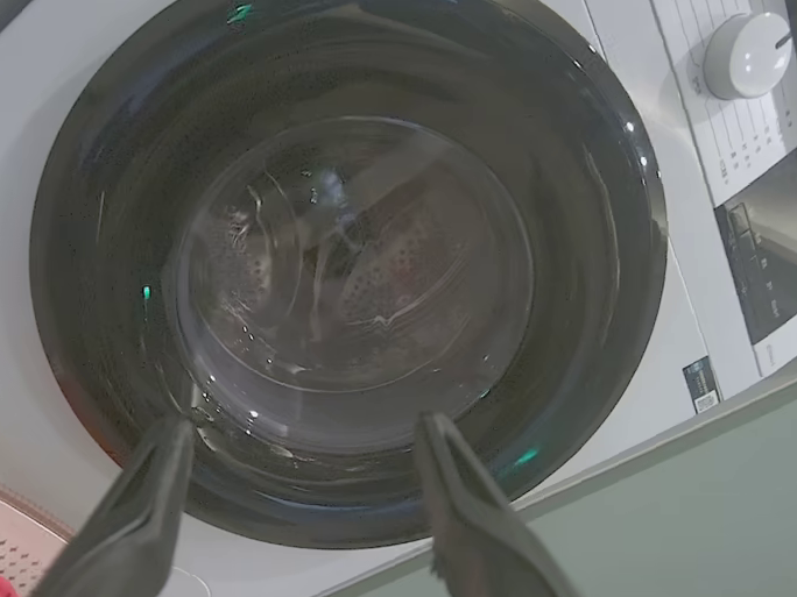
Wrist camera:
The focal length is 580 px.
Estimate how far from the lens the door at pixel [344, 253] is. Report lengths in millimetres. Its depth is about 484 millimetres.
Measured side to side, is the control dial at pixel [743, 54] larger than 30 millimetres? Yes
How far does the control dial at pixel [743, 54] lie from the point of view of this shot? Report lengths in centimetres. It's roughly 38.7 centimetres from the lens.
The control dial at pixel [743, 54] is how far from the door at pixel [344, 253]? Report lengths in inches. Roughly 12.4 inches in a straight line.
